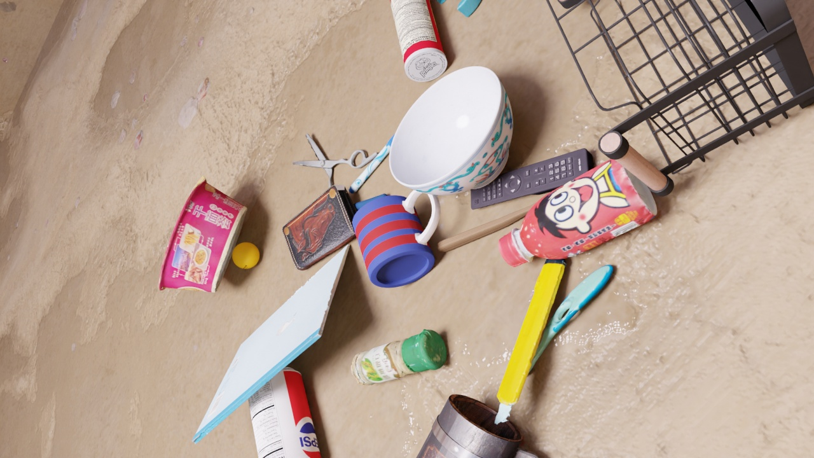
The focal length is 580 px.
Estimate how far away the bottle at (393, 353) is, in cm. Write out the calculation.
Edges: (351, 369), (446, 345)
True span ≈ 10.7 cm
Apparent span = √((446 - 351)² + (369 - 345)²) = 98 px
Depth = focal length × true span / apparent span = 580 × 10.7 / 98 = 63.3 cm
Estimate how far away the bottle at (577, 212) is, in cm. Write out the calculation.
Edges: (502, 257), (643, 183)
True span ≈ 14.3 cm
Apparent span = √((643 - 502)² + (257 - 183)²) = 159 px
Depth = focal length × true span / apparent span = 580 × 14.3 / 159 = 52.2 cm
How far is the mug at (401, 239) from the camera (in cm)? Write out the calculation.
Edges: (395, 195), (395, 287)
True span ≈ 10.2 cm
Apparent span = 287 - 195 = 92 px
Depth = focal length × true span / apparent span = 580 × 10.2 / 92 = 64.3 cm
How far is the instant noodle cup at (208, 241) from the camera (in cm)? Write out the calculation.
Edges: (205, 178), (160, 290)
True span ≈ 18.0 cm
Apparent span = √((205 - 160)² + (290 - 178)²) = 121 px
Depth = focal length × true span / apparent span = 580 × 18.0 / 121 = 86.3 cm
